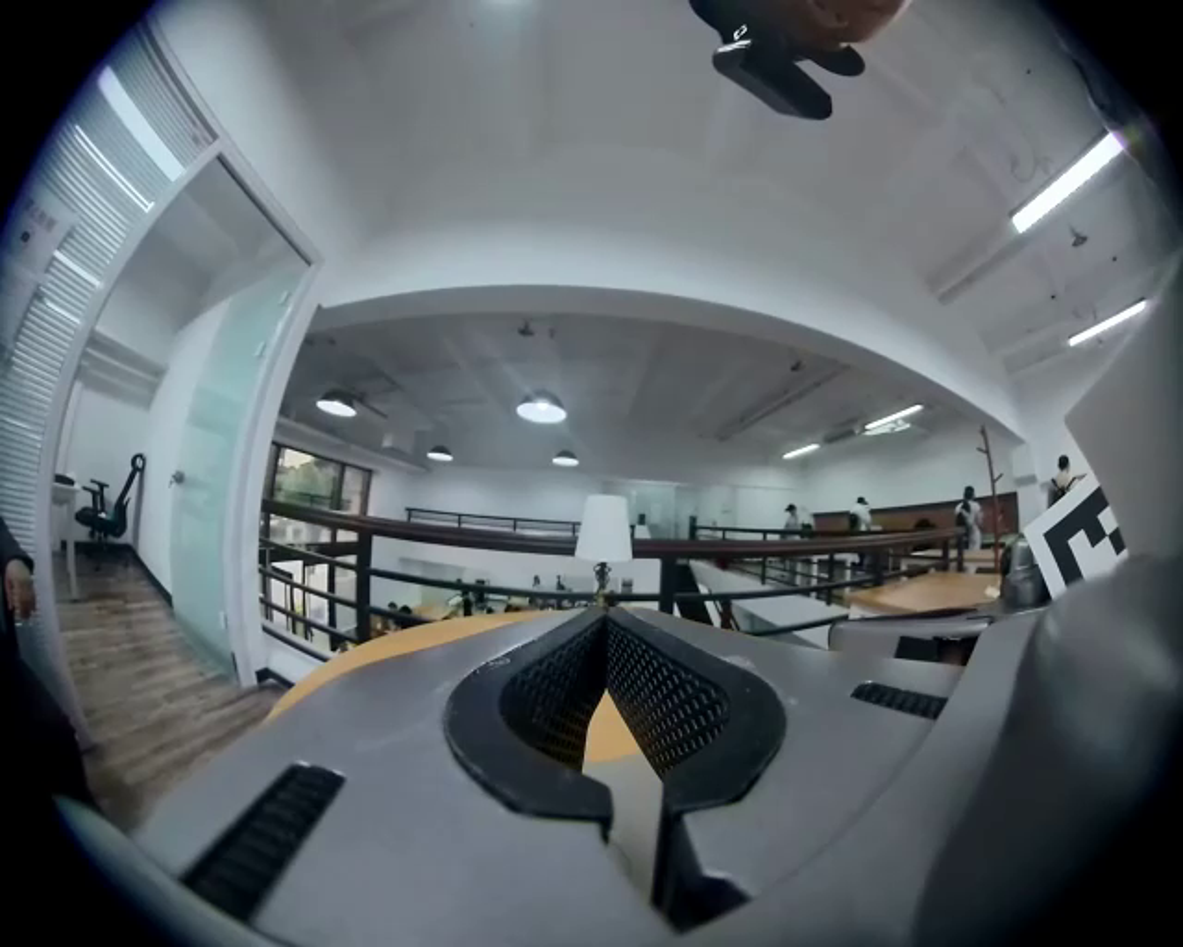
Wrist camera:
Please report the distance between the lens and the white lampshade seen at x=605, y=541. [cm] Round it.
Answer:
Depth: 70 cm.
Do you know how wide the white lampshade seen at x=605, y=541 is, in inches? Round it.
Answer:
I'd estimate 5 in.
